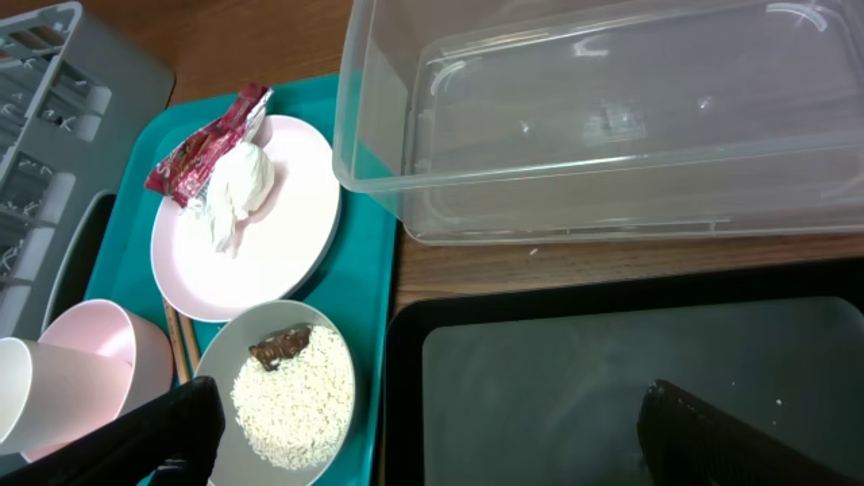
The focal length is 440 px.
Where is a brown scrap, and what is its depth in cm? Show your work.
Position in the image: (276, 347)
Edge pixels: (258, 360), (310, 327)
Size in pixels = √((310 - 258)² + (360 - 327)²) = 62 px
Real size ≈ 4.2 cm
Depth = focal length · real size / size in pixels = 440 · 4.2 / 62 = 29.8 cm
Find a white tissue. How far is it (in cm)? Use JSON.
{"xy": [238, 182], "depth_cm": 35.2}
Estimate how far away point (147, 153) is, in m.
0.451
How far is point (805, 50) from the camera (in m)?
0.283
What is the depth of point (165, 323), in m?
0.374
